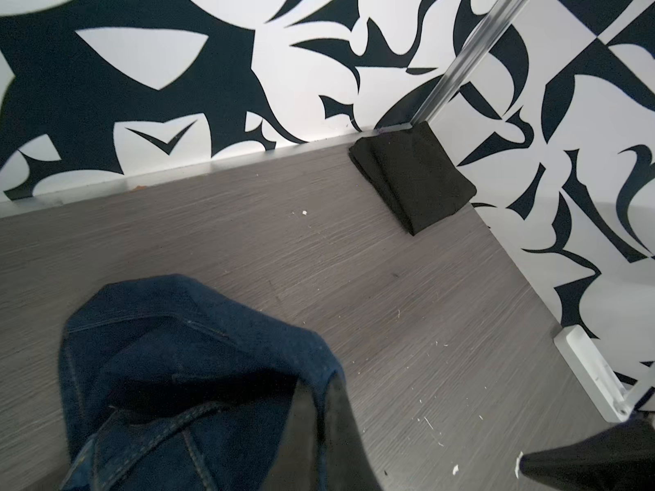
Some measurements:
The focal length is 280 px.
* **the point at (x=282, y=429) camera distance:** 5 in
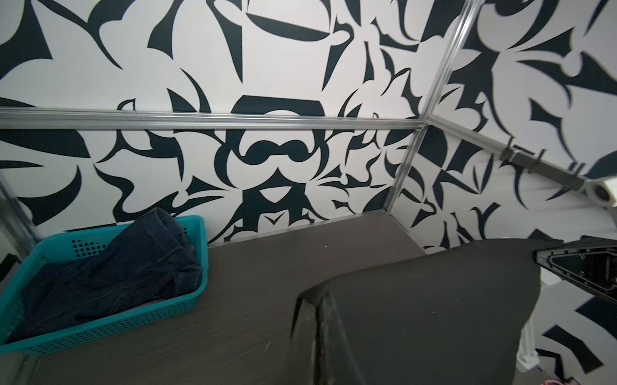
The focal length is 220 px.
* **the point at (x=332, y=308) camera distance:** 3 in
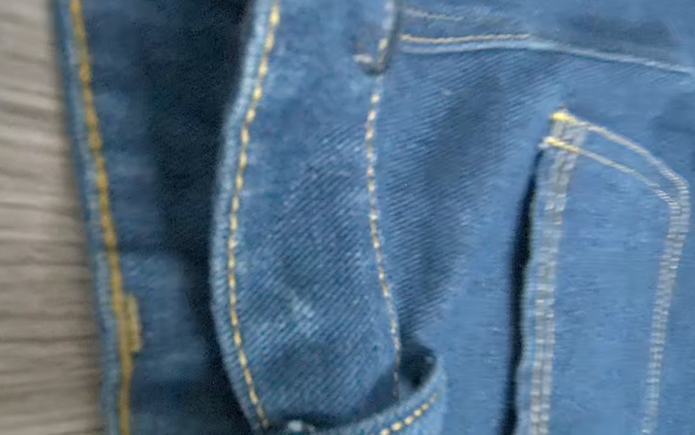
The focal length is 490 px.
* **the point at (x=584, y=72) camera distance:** 6 in
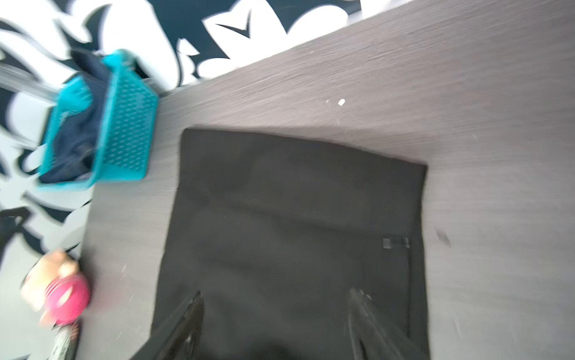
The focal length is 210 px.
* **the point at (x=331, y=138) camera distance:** 11 in
